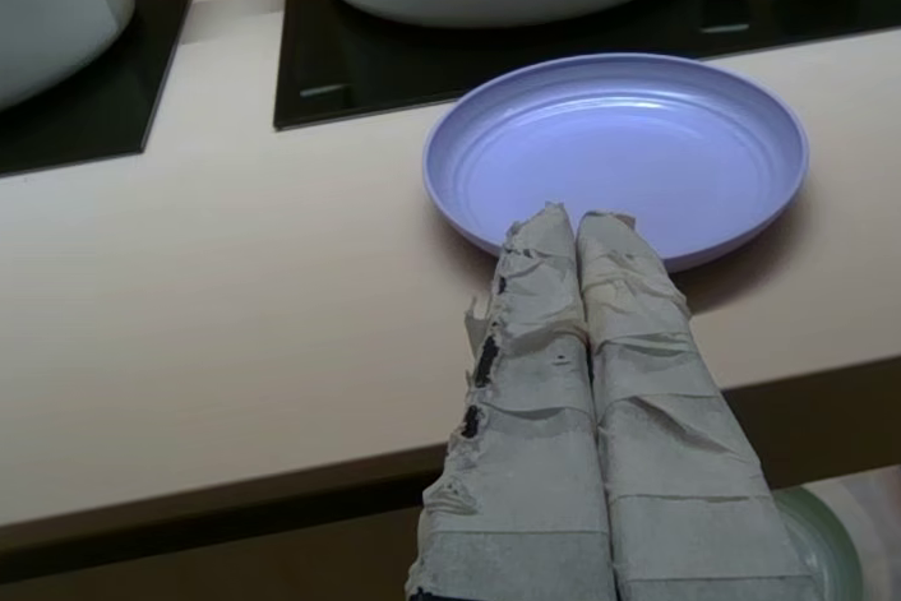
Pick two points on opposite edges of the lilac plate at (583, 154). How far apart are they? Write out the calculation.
True size ≈ 19.2 cm
Edges: (428, 138), (801, 177)
Size in the image = √((801 - 428)² + (177 - 138)²) = 375 px
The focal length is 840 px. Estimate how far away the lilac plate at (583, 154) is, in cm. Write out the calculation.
Distance = focal length · true size / size in the image = 840 · 19.2 / 375 = 43.0 cm
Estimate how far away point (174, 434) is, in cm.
35.0
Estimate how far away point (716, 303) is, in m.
0.376
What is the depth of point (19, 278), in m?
0.440
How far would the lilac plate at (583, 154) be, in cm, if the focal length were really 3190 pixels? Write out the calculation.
Distance = focal length · true size / size in the image = 3190 · 19.2 / 375 = 163.3 cm
